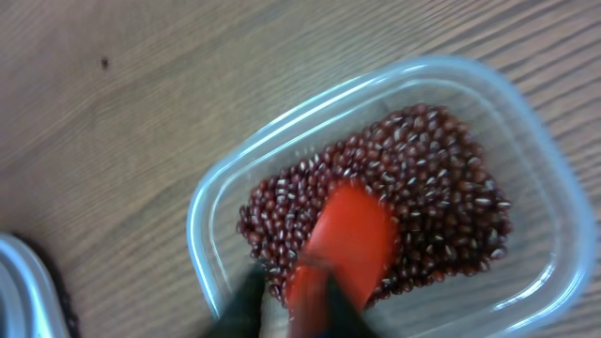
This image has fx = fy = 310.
Q: If you want to line up with the bowl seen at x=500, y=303, is it a left or a right move?
A: right
Q: Looking at the wrist camera feed, what's the up/down separation between the bowl and the gripper's pointing line? In mm, please.
A: down 74 millimeters
Q: Along the line the hand is pointing, how far ahead of the fingertips does the bowl lie? In mm, please.
A: 56 millimeters
